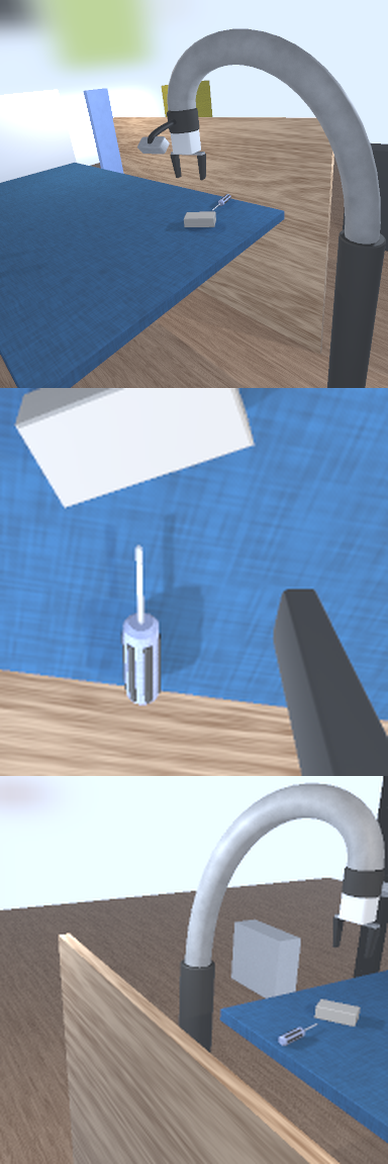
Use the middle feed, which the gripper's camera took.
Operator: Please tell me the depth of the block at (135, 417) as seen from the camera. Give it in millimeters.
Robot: 240 millimeters.
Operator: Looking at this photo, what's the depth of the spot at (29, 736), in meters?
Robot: Somewhere near 0.714 meters.
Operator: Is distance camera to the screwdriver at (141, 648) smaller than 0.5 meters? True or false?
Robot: True
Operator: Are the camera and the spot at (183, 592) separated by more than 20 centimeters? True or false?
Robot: True
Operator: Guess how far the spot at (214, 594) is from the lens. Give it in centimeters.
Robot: 34.7 centimeters, roughly.
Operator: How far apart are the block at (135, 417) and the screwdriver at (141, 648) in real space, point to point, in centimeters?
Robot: About 14.2 centimeters.
